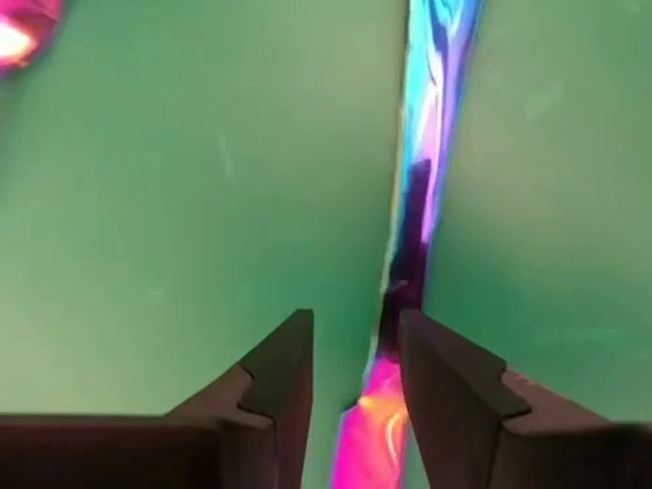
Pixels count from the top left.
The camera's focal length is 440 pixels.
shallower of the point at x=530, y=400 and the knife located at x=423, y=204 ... The point at x=530, y=400.
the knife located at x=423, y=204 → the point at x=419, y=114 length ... 23 mm.
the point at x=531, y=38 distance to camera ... 108 mm.
